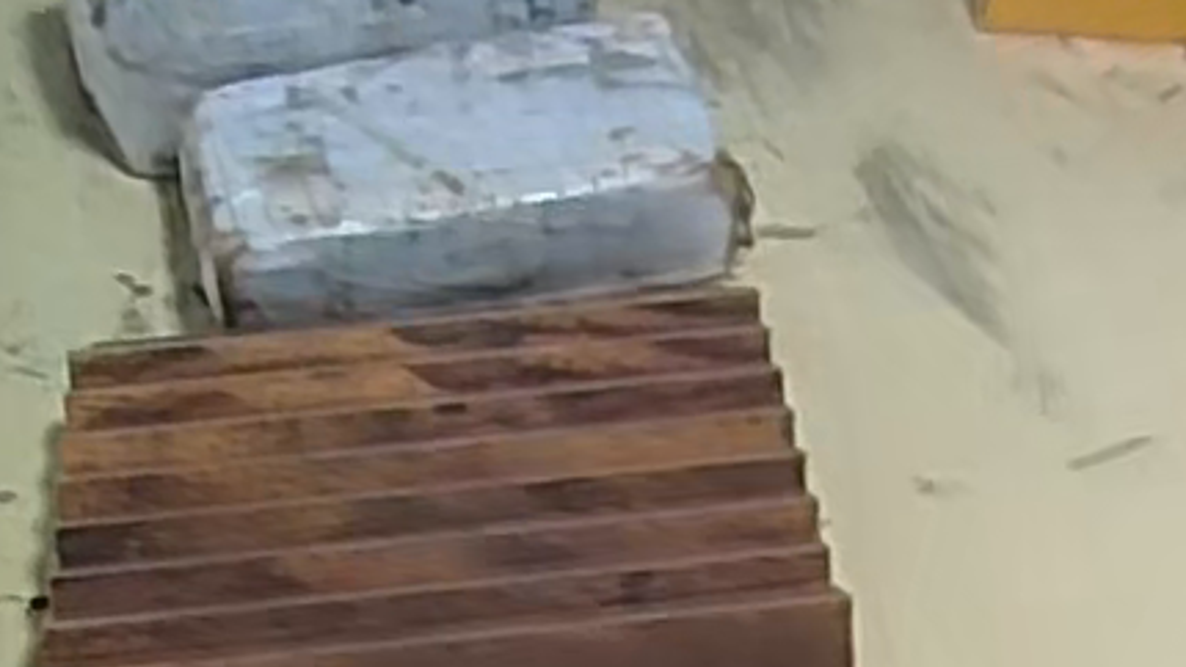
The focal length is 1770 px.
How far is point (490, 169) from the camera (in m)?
0.673
